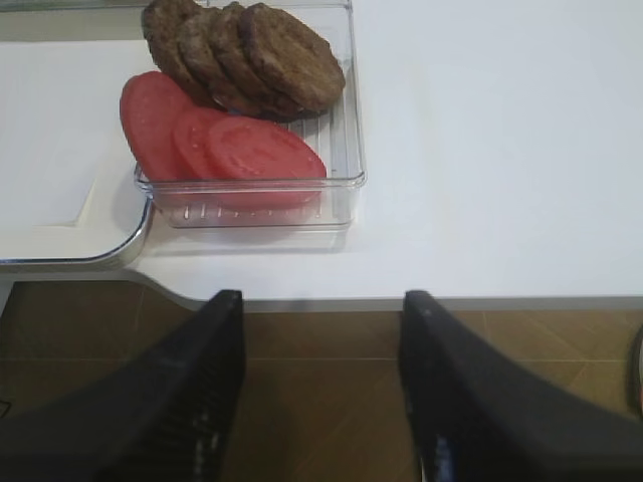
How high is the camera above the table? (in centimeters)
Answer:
The camera is at 26.3 cm.
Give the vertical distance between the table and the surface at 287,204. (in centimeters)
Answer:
It's 2.3 cm up.
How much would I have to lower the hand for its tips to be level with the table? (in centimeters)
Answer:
I'd estimate 14.8 cm.
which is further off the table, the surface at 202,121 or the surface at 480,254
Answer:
It's the surface at 202,121.
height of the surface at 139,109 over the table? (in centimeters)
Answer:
It's 6.9 cm up.
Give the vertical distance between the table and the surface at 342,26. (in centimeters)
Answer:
It's 2.6 cm up.
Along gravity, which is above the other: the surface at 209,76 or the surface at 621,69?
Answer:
It's the surface at 209,76.
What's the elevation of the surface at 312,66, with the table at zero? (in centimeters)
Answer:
Its height is 3.2 cm.
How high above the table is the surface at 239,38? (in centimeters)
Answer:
Its height is 5.9 cm.
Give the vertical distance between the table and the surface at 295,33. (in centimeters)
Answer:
It's 4.0 cm up.
